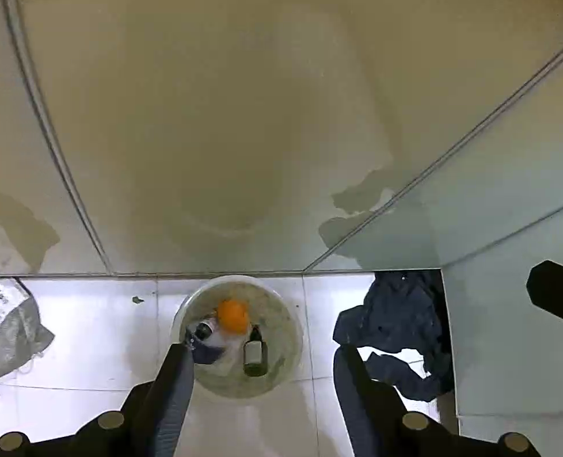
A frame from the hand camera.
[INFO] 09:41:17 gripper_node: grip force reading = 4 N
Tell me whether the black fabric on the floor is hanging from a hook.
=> No, it's on the floor.
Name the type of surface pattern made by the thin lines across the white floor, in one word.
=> Tiled
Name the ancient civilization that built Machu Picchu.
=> The Inca
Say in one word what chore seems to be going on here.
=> Cleaning
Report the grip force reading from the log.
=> 4 N
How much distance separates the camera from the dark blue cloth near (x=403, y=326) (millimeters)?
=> 709
